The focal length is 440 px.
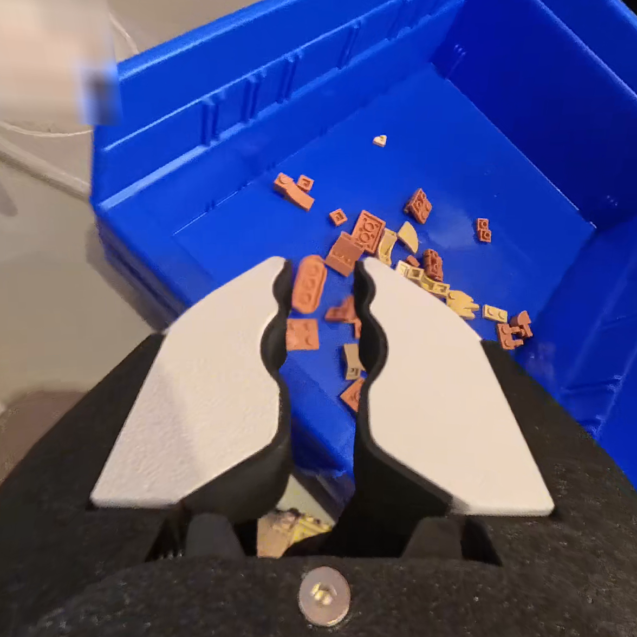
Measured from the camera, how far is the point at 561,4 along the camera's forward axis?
0.253 meters

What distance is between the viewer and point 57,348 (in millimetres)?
218

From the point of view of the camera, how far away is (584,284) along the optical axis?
0.275 m

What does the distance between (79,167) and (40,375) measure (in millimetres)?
117

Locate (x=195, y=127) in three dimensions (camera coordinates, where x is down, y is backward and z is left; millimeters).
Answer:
(-79, -171, 49)

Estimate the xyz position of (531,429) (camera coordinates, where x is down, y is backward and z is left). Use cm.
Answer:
(1.8, -7.7, -3.7)

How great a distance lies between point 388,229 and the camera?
25.8 centimetres

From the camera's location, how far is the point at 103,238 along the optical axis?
18.7 centimetres

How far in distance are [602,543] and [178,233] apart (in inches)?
8.31

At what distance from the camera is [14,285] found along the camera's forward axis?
8.64 inches

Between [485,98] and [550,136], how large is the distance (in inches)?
2.17

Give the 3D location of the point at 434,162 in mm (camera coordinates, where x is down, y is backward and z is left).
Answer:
(-111, -294, -80)

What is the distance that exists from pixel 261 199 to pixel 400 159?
105 millimetres

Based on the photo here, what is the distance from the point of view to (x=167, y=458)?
71mm

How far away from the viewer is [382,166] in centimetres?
27.8

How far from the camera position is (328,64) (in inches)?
8.36
